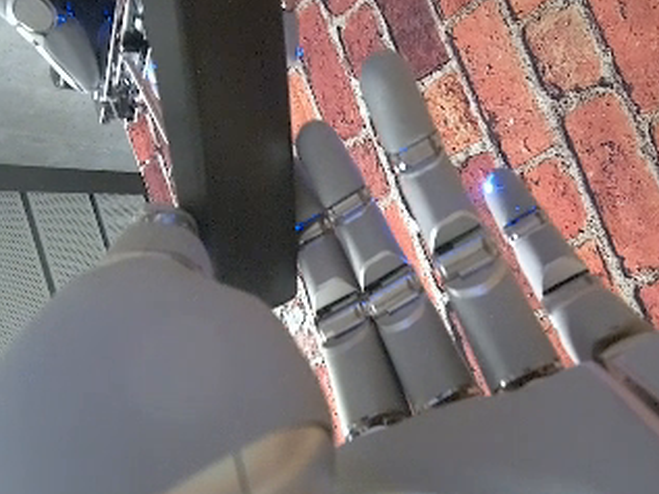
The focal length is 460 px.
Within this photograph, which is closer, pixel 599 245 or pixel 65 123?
pixel 599 245

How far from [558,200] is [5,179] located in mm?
1524

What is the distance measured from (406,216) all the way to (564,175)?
20.0cm

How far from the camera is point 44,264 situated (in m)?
1.424

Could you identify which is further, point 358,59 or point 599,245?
point 358,59

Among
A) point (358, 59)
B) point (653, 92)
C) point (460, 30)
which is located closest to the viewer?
point (653, 92)

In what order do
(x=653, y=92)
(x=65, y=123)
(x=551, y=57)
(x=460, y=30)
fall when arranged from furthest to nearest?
(x=65, y=123) → (x=460, y=30) → (x=551, y=57) → (x=653, y=92)

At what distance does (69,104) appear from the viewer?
1.317 m

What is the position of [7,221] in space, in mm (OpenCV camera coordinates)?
(-901, -61, 1401)

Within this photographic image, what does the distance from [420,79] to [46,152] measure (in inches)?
51.61

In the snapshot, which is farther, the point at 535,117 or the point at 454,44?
the point at 454,44

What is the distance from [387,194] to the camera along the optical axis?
2.082ft

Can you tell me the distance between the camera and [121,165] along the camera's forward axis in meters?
1.719

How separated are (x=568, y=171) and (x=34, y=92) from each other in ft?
4.087

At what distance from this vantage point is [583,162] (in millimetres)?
494

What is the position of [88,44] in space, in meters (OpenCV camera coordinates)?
(-0.094, -0.073, 0.198)

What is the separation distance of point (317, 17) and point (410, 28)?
15.2 cm

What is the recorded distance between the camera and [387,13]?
24.48 inches

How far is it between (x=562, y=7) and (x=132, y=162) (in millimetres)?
1550

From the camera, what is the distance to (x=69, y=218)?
1535 millimetres

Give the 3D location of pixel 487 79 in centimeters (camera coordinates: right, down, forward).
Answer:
(19.1, -18.2, 55.2)

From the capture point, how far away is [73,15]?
0.193 metres

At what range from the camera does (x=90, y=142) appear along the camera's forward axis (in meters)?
1.525
